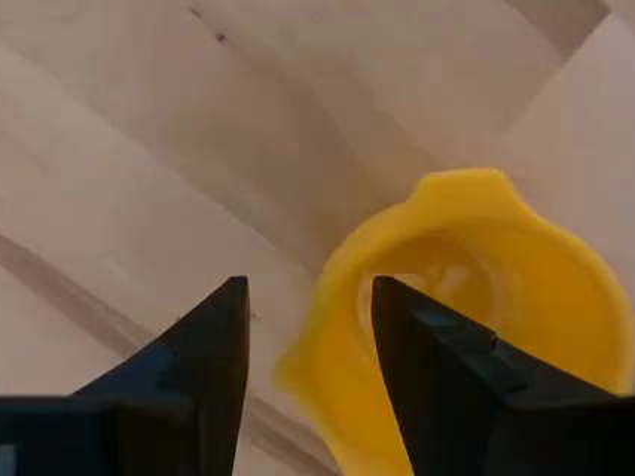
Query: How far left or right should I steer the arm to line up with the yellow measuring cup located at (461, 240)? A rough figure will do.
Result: 37mm to the right.
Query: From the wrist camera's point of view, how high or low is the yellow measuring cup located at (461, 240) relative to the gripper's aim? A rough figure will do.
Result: 7mm up.
